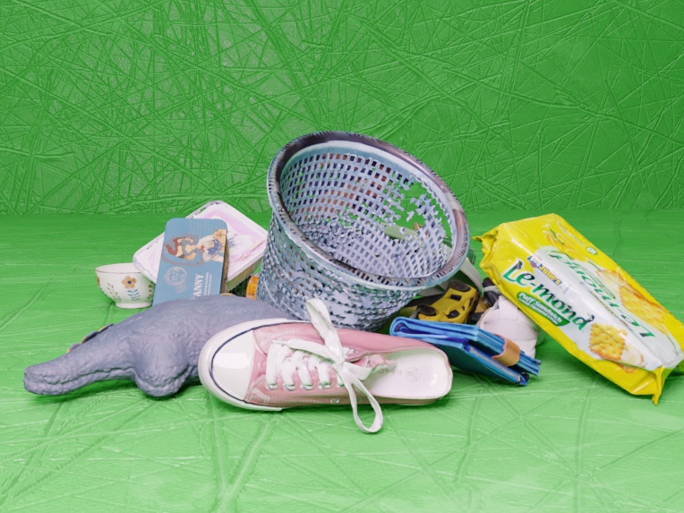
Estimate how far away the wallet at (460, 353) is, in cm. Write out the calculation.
Edge pixels: (397, 317), (537, 376)
Physical size ≈ 15.5 cm
Size in the image = √((537 - 397)² + (376 - 317)²) = 152 px
Focal length ≈ 820 px
Depth = focal length × physical size / size in the image = 820 × 15.5 / 152 = 83.6 cm
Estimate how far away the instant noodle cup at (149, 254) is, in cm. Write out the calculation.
Edge pixels: (135, 252), (264, 252)
Physical size ≈ 18.6 cm
Size in the image = 264 - 135 = 129 px
Depth = focal length × physical size / size in the image = 820 × 18.6 / 129 = 118.2 cm
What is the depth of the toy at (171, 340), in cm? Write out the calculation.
Edge pixels: (42, 394), (262, 301)
Physical size ≈ 24.5 cm
Size in the image = √((262 - 42)² + (394 - 301)²) = 239 px
Depth = focal length × physical size / size in the image = 820 × 24.5 / 239 = 84.1 cm
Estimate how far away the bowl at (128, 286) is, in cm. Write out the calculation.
Edge pixels: (98, 284), (154, 284)
Physical size ≈ 8.7 cm
Size in the image = 154 - 98 = 56 px
Depth = focal length × physical size / size in the image = 820 × 8.7 / 56 = 127.4 cm
